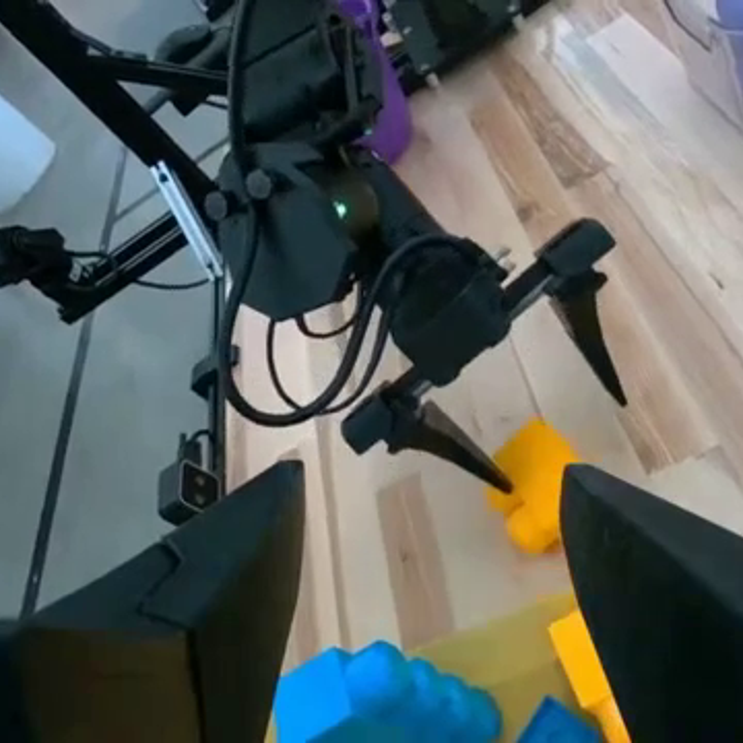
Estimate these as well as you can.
Which way, and how far, should the hand shift sideways to be centered on the block near <533, 457>? Give it in cm. No need to be exact.
=> 9cm right.
Approach-axis distance from fingertips to the block near <533, 457>, please. Give it in cm. No need to be exact.
=> 27cm.
